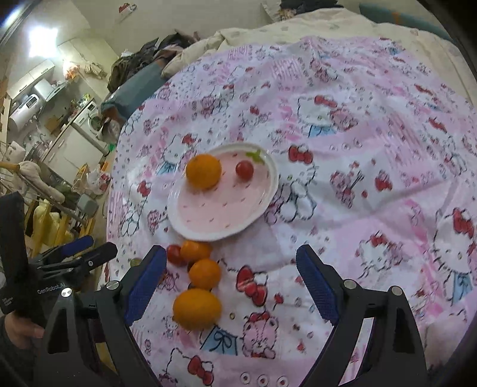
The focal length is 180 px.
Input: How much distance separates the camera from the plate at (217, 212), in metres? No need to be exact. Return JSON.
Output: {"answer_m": 0.30}
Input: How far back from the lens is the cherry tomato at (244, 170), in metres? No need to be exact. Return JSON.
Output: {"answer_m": 0.30}
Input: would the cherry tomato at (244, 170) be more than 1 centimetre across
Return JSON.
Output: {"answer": true}
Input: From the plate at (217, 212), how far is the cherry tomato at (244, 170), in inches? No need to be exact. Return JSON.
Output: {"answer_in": 3}
